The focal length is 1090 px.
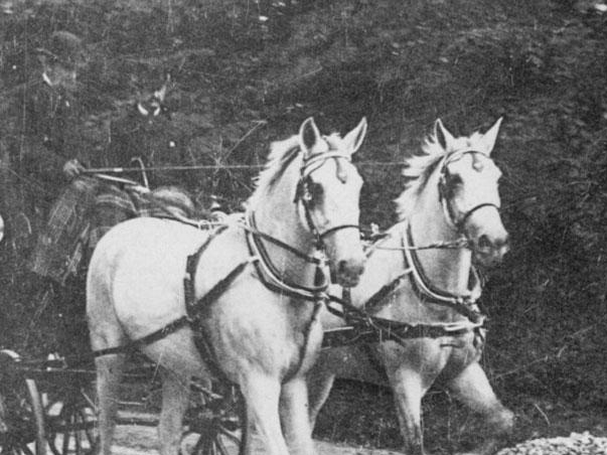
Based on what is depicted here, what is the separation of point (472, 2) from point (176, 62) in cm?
256

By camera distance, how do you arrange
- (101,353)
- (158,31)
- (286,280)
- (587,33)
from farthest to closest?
1. (158,31)
2. (587,33)
3. (101,353)
4. (286,280)

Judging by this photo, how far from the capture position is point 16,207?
6.83m

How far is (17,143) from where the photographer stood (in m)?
7.44

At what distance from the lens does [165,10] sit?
9040mm

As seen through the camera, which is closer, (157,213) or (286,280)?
(286,280)

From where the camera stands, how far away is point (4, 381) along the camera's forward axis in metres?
6.35

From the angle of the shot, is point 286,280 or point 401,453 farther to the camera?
point 401,453

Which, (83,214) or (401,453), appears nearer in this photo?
(83,214)

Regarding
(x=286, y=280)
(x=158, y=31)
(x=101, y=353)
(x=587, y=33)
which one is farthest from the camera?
(x=158, y=31)

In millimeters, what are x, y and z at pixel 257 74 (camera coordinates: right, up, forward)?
(-373, 1224, 8810)

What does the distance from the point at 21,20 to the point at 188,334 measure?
3966 millimetres

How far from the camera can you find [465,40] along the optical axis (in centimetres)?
766

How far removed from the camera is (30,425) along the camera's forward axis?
6.12 meters

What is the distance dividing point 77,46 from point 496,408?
3819mm

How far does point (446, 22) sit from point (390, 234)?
199 cm

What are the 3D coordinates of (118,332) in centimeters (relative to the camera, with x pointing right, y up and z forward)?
(-112, -64, 655)

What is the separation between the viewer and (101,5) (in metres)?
8.97

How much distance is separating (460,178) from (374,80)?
97.9 inches

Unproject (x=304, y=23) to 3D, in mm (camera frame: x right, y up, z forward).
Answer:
(6, 1601, 8654)

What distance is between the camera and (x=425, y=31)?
314 inches

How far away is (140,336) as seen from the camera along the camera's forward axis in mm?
6258

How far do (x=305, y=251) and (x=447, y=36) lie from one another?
9.84 feet
